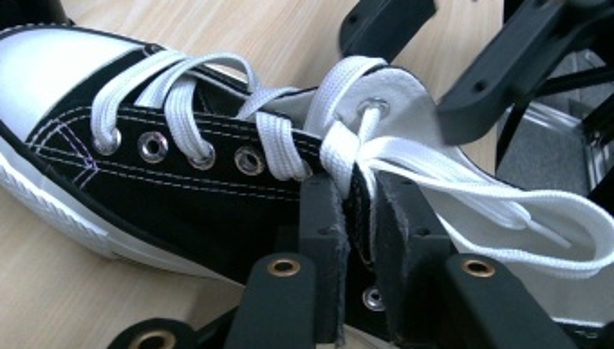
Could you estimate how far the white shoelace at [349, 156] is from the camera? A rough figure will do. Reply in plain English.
The distance between the camera and the white shoelace at [349, 156] comes out to 94 millimeters.
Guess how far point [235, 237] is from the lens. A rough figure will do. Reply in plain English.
The z-distance from the camera to point [235, 237] is 115 millimeters.
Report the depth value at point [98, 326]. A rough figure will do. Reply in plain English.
Along the camera's viewing axis, point [98, 326] is 144 millimeters out.
